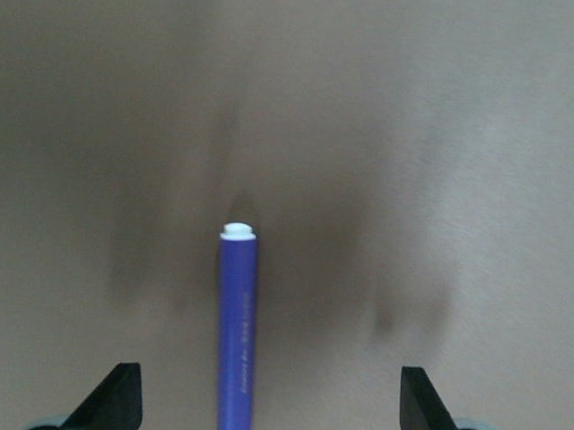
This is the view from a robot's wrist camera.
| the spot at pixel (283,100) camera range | 7.5 in |
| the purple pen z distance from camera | 7.7 in |
